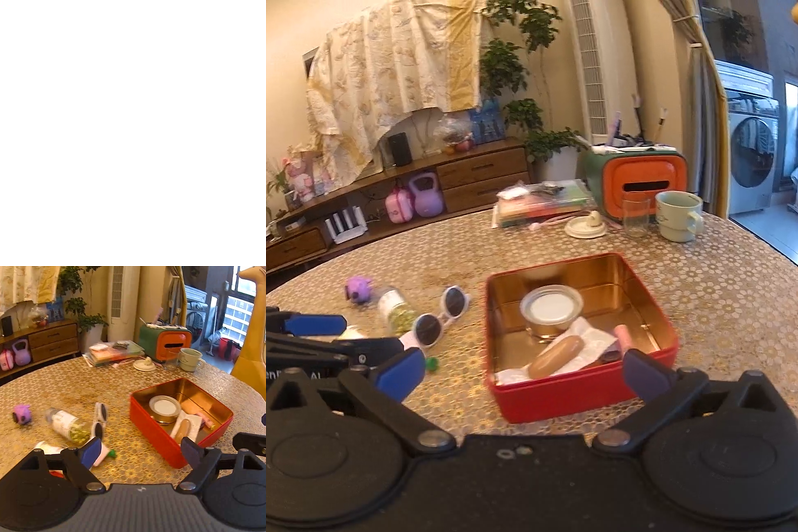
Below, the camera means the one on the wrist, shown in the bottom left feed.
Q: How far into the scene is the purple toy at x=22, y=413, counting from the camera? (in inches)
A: It's roughly 12.5 inches from the lens.
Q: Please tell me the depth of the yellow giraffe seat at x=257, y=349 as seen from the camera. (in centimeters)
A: The camera is 76.1 centimeters from the yellow giraffe seat at x=257, y=349.
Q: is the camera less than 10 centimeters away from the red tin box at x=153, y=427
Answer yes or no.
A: No.
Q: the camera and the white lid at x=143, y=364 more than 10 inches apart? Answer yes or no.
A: Yes.
